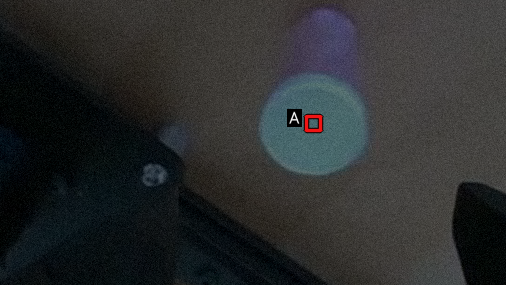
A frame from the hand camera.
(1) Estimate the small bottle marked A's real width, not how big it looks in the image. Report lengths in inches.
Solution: 0.9
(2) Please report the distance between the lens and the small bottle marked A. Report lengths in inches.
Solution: 6.1
